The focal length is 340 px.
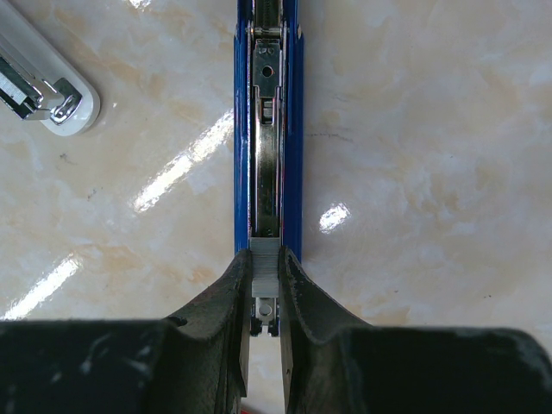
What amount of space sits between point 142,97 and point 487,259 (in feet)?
0.659

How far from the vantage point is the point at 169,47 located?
16.0 centimetres

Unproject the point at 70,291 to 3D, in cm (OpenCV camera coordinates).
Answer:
(-12.1, 4.8, 19.6)

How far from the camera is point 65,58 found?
16.1cm

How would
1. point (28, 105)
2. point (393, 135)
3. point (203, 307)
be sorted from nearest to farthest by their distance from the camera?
1. point (203, 307)
2. point (28, 105)
3. point (393, 135)

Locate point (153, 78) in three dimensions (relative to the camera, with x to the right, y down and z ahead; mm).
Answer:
(-59, -64, 164)

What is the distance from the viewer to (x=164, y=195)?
0.588 ft

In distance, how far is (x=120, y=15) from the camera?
0.156 metres

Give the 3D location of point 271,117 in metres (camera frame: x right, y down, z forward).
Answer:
(-0.002, -0.038, 0.140)

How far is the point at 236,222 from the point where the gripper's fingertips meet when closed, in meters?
0.032

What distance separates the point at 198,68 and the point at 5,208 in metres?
0.132

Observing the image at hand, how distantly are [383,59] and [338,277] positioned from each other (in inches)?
4.49

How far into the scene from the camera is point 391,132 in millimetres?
168

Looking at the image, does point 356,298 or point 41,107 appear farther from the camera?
point 356,298

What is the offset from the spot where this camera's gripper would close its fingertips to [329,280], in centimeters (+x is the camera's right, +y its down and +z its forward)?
(3.4, 2.0, 4.1)

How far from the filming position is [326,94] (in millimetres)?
163

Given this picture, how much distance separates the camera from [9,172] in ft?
0.584

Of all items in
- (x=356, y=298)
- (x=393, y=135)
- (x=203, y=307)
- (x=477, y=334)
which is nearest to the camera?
(x=477, y=334)

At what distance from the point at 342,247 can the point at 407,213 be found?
3.9 centimetres

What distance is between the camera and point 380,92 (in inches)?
6.40

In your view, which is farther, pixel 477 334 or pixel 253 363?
pixel 253 363

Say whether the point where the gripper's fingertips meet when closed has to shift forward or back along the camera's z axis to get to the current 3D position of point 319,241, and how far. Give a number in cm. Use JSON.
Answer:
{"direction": "forward", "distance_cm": 3.5}

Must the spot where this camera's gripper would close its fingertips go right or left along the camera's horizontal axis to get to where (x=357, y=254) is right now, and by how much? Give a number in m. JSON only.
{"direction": "right", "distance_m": 0.048}

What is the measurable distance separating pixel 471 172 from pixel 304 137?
0.288ft

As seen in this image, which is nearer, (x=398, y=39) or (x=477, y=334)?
(x=477, y=334)

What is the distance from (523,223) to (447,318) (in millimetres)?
67

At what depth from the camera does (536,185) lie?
17.2cm
